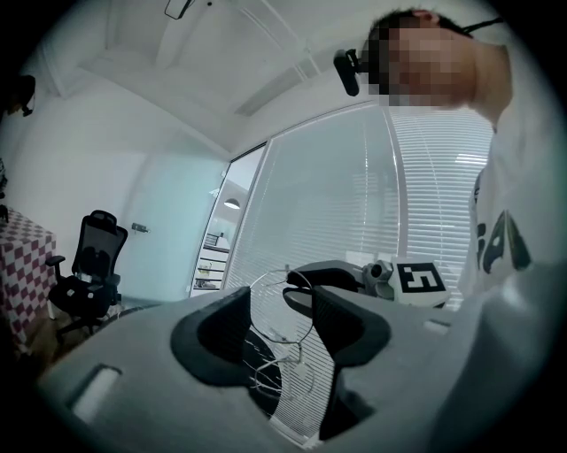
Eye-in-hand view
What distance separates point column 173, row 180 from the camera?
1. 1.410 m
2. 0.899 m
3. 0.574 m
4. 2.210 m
1.
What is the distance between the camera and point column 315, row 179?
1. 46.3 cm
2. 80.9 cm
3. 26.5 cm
2.
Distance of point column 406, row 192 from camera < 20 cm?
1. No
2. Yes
1.
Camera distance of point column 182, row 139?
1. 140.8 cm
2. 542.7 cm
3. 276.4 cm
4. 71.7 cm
1.
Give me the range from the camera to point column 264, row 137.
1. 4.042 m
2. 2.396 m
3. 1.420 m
3.
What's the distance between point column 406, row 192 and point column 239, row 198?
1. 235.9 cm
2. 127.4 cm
1.
